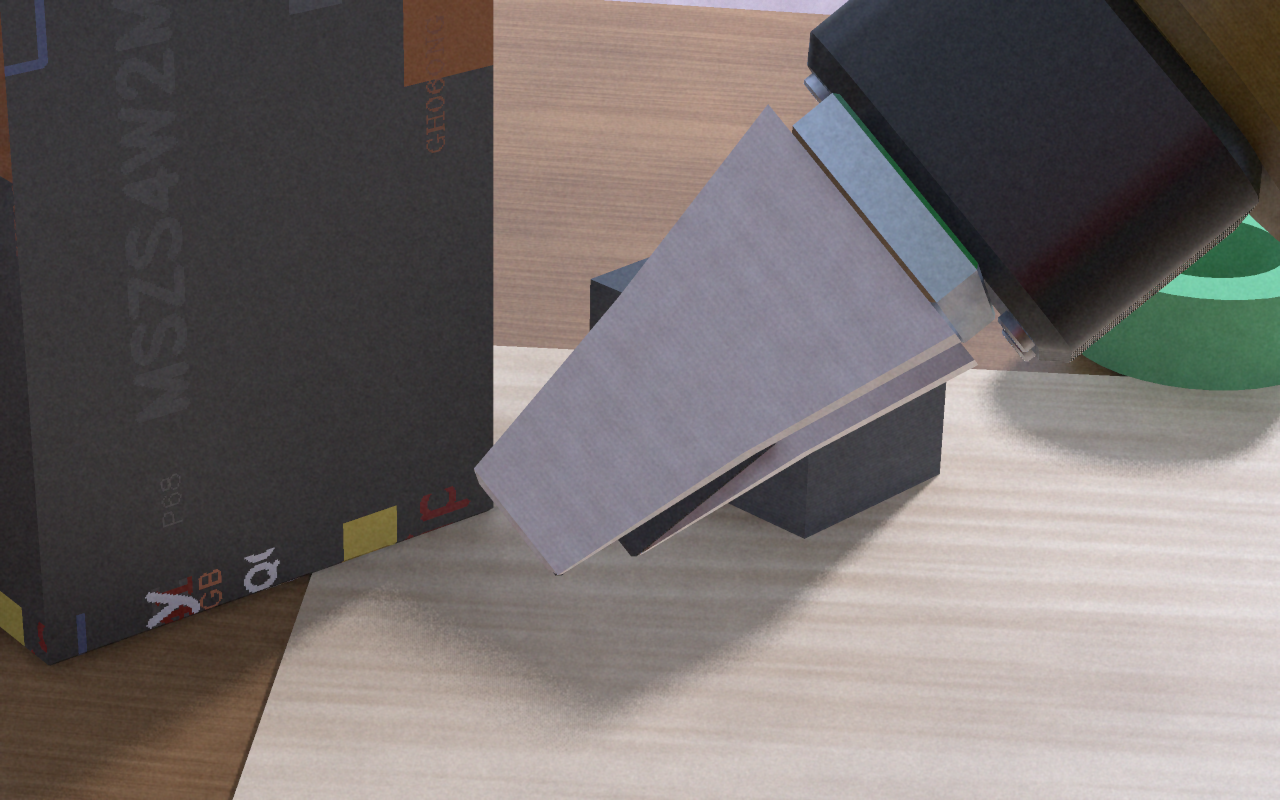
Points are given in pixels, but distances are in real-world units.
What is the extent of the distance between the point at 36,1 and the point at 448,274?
9.6 cm

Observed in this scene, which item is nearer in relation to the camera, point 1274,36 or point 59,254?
point 1274,36

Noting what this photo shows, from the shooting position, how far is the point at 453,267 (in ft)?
1.67

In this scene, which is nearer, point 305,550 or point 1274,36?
point 1274,36

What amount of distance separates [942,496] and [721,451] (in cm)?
23.9

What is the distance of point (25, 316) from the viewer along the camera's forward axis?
45.7 cm

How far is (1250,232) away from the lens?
612 millimetres

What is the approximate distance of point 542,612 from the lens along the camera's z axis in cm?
50.3

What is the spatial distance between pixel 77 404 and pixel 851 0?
0.602 feet

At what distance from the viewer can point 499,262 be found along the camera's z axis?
0.64 meters

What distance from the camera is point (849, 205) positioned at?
0.30 m

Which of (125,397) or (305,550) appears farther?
(305,550)

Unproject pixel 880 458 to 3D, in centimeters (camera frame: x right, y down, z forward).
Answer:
(4.2, 1.0, 53.6)

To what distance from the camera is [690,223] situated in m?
0.30

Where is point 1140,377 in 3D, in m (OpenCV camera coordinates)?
(0.097, -0.004, 0.589)

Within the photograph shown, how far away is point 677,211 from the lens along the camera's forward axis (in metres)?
0.67

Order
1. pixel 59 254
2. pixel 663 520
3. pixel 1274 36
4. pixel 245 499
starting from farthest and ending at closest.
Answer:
pixel 245 499, pixel 59 254, pixel 663 520, pixel 1274 36

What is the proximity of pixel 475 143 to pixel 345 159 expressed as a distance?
0.03 m

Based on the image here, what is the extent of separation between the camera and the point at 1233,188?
31.9 centimetres

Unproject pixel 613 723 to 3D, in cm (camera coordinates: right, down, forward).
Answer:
(-0.4, 5.0, 47.2)

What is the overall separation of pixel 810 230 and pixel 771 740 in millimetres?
181

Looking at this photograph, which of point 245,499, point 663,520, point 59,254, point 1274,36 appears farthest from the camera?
point 245,499

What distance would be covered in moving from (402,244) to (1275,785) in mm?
163
